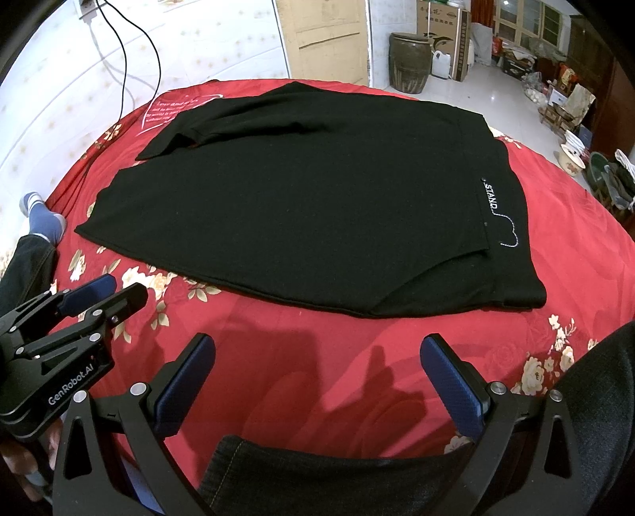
**Depth to the surface at column 421, row 432, please.**
12.3cm

**The surface at column 457, row 435 is how far from the camera?**
11.6cm

**Determine the distance from the surface at column 439, row 272 to the surface at column 421, row 77.**
196.9cm

**For the surface at column 421, row 77 and the surface at column 422, row 226, how much farther from the camera is the first?**
112.3cm

**Using depth, how far is the surface at column 174, row 154 from the surface at column 422, row 226?**
34.5cm

**The surface at column 174, row 154 is how far from the camera?**
29.3cm

